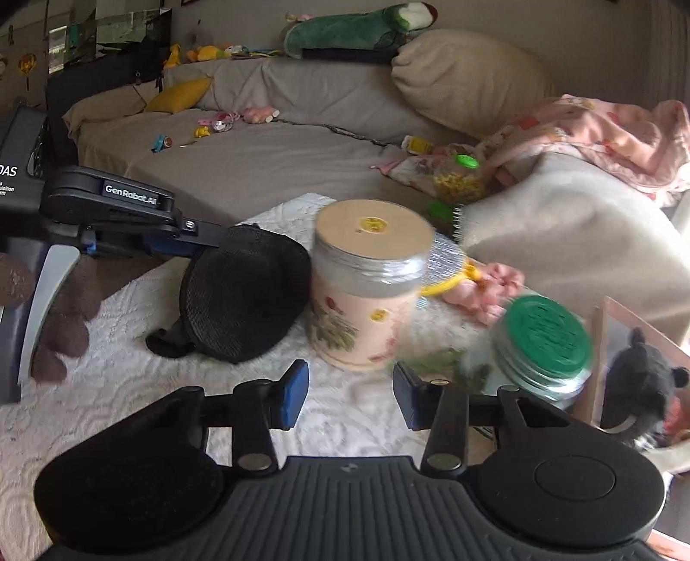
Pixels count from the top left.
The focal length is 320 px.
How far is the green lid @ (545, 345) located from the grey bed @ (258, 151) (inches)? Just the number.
32.2
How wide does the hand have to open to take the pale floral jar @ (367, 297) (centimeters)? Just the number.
6.7
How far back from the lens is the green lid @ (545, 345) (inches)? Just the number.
6.0
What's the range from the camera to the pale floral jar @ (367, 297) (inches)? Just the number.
7.1
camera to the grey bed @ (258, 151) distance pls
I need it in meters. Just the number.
0.772
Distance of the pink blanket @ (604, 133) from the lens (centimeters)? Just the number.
33.3
